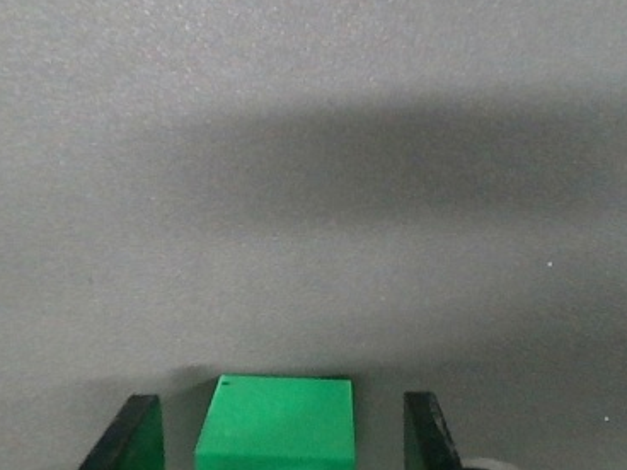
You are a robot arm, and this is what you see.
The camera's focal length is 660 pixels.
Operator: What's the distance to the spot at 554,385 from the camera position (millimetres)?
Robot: 170 mm
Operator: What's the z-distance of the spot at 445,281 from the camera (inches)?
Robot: 6.5 in
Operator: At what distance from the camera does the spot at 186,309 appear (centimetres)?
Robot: 16.8 cm
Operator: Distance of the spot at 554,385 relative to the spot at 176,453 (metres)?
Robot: 0.101 m
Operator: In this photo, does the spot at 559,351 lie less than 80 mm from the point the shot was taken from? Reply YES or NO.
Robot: NO
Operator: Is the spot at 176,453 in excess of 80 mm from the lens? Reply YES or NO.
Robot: YES
